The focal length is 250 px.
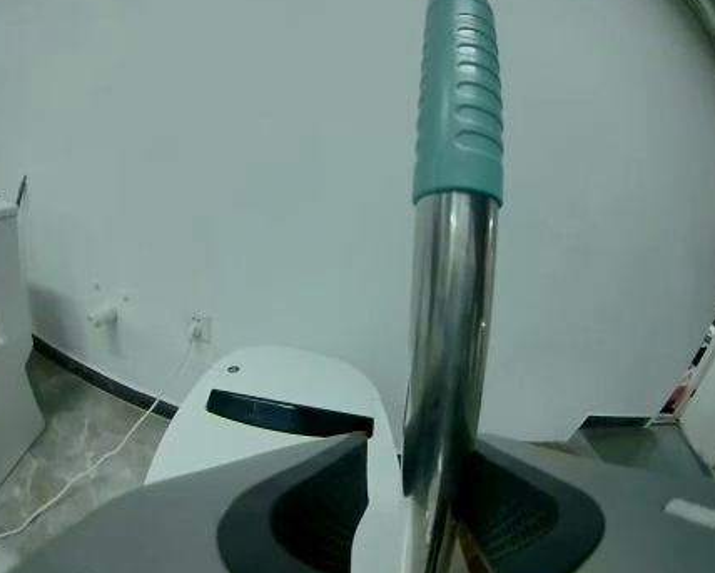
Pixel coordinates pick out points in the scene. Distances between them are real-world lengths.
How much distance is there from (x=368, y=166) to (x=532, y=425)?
109.5 cm

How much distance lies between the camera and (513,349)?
67.1 cm

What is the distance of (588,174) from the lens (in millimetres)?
515

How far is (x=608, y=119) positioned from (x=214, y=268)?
1.179 metres

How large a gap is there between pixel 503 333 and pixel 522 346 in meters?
0.097

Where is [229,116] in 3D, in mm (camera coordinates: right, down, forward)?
(-301, -389, 517)

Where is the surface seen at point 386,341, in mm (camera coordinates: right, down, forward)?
(76, 148, 662)

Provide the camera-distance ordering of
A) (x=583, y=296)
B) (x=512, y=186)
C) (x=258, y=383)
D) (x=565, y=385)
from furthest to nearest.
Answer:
1. (x=565, y=385)
2. (x=583, y=296)
3. (x=512, y=186)
4. (x=258, y=383)

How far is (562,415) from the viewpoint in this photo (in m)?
0.764

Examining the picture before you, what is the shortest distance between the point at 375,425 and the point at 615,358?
3.522 ft

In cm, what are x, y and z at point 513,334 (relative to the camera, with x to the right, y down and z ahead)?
(47.0, 14.1, 65.7)

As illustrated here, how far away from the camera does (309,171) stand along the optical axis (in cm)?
55.5

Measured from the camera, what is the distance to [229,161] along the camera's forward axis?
0.547m

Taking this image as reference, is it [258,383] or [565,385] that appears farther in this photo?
[565,385]

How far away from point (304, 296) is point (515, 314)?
59.2 cm

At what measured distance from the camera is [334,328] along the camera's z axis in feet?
2.149

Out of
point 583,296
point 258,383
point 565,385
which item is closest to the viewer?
point 258,383

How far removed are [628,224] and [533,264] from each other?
431 millimetres

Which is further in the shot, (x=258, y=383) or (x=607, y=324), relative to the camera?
(x=607, y=324)

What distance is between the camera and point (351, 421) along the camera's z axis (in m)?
0.417

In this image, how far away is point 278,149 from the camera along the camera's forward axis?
1.775ft

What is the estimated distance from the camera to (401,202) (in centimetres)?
56.8
